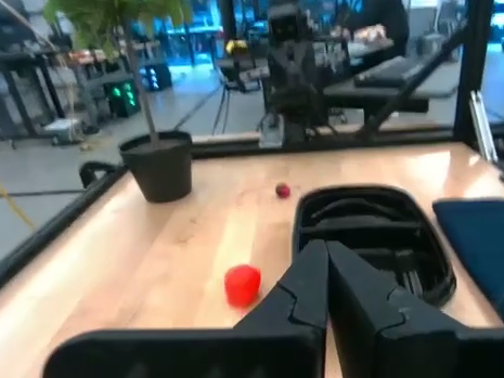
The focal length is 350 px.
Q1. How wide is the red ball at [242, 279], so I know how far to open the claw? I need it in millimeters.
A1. Approx. 36 millimeters

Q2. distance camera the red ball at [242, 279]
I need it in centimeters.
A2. Approx. 36.4 centimeters

